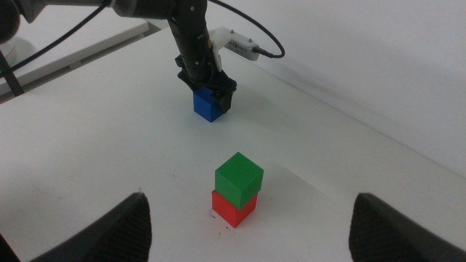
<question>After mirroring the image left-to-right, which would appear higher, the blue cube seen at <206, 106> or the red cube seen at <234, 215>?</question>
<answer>the blue cube</answer>
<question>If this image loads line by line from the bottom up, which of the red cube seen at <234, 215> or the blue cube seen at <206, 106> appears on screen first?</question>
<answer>the red cube</answer>
